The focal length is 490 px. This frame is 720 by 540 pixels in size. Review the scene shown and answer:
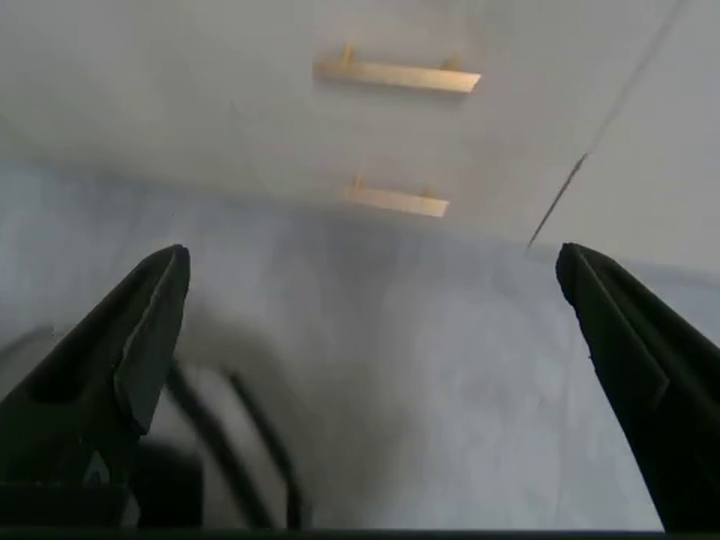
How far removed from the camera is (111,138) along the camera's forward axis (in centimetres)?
69.1

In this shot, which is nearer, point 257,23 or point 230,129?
point 257,23

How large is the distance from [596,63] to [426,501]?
1.876 feet

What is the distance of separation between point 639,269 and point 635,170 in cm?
28.4

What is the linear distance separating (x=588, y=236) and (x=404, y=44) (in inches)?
15.97

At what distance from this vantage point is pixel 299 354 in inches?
29.32

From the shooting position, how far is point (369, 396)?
2.386 feet

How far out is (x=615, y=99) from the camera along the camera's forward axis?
443mm

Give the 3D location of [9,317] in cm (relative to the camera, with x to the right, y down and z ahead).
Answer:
(-59.0, 7.9, 79.9)

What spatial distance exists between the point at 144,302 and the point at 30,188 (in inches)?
38.54

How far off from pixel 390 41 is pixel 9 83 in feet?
1.712

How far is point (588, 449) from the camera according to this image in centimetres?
68.3

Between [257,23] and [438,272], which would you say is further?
[438,272]

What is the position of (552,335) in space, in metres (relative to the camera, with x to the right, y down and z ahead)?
(0.283, 0.096, 0.734)

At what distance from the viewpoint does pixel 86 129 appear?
0.685 metres

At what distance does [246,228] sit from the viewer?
31.88 inches

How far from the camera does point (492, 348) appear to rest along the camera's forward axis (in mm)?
730

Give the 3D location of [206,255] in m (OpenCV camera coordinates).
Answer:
(-0.253, -0.024, 0.798)

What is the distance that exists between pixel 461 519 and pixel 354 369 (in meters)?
0.249

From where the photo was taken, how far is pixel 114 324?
97 millimetres

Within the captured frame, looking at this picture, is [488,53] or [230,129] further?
[230,129]
